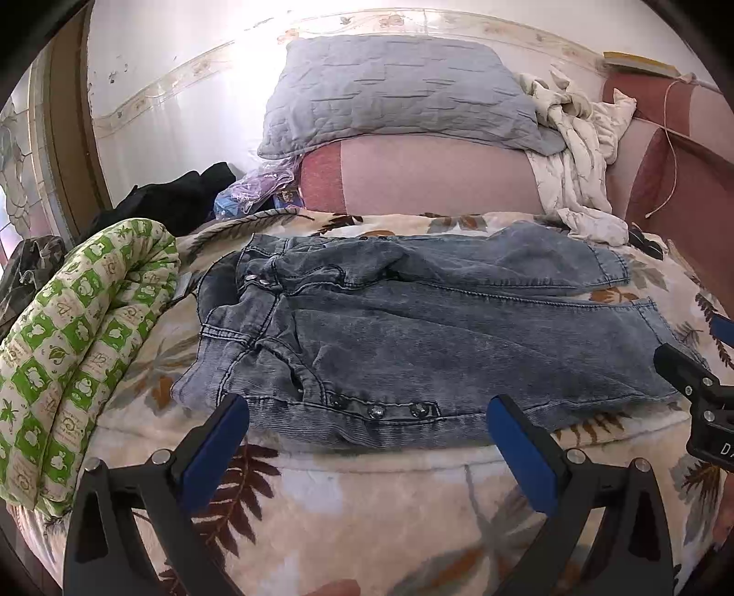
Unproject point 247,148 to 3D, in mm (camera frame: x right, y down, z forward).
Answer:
(-370, -524, 708)

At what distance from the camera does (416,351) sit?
240 mm

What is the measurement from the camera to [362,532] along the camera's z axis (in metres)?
0.141

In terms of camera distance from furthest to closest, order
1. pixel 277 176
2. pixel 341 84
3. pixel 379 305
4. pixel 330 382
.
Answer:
pixel 277 176 > pixel 341 84 > pixel 379 305 > pixel 330 382

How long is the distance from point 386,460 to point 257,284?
24.7cm

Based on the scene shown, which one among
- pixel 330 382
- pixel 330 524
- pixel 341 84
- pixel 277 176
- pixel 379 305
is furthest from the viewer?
pixel 277 176

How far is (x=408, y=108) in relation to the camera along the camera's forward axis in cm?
42.9

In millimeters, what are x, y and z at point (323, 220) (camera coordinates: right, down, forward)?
(-84, -187, 522)

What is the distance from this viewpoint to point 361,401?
0.203 metres

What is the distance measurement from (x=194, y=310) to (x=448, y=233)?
16.77 inches

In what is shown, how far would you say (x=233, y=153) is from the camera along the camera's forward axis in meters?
0.716

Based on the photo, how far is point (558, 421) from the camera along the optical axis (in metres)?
0.175

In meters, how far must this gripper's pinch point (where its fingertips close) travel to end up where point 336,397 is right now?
0.075

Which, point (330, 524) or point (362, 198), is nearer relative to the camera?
point (330, 524)

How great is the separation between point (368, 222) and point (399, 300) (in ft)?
0.912

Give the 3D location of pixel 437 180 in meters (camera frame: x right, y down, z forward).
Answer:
(0.142, -0.268, 0.499)

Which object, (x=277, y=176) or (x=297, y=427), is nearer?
(x=297, y=427)

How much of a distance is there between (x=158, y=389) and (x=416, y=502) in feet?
0.895

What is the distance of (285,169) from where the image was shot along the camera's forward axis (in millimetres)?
546

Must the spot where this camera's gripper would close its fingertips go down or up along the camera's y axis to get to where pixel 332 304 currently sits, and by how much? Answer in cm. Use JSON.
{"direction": "up", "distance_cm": 4.8}

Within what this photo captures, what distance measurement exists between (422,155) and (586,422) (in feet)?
1.719

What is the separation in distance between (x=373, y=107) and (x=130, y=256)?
491 millimetres

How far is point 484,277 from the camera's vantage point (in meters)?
0.298

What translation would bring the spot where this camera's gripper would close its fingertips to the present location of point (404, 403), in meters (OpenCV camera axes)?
(0.030, 0.032, 0.074)

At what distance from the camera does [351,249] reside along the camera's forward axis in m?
0.323

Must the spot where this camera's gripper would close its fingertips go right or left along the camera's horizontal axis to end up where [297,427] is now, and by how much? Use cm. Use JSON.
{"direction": "left", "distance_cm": 4.4}

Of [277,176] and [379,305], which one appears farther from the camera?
[277,176]
